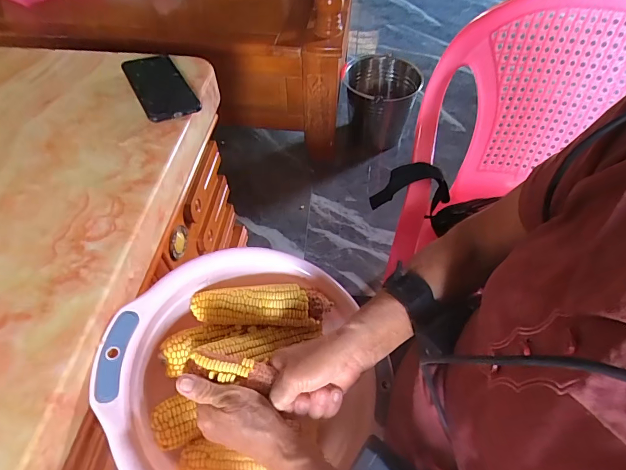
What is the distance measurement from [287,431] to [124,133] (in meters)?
0.424

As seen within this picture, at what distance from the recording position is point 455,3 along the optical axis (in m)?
2.149

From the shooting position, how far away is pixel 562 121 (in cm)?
69.4

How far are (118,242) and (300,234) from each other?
719mm

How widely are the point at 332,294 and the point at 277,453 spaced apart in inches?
7.94

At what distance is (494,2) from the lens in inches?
86.09

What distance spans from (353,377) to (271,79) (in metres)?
0.965

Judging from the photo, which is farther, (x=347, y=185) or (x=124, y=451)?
(x=347, y=185)

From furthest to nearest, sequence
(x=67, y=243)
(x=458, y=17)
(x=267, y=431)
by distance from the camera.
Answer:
(x=458, y=17) > (x=67, y=243) > (x=267, y=431)

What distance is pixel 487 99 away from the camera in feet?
2.220

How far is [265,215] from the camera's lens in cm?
114.6

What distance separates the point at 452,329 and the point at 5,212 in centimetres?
50.8

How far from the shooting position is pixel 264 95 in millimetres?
1164

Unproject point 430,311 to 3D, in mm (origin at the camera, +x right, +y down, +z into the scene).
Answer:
(119, 78, 390)

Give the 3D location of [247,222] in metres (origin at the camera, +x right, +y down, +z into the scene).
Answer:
(-0.190, -0.035, 1.107)

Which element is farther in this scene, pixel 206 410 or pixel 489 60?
pixel 489 60

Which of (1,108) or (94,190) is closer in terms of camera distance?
(94,190)

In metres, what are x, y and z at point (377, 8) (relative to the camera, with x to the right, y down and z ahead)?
(0.376, -1.312, 2.226)

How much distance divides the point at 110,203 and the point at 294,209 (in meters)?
0.749

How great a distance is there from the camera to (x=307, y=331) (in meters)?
0.485

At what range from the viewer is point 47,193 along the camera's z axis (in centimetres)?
45.5

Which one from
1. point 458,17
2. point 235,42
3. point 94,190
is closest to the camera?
point 94,190

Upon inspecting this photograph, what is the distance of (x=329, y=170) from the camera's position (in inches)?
52.39
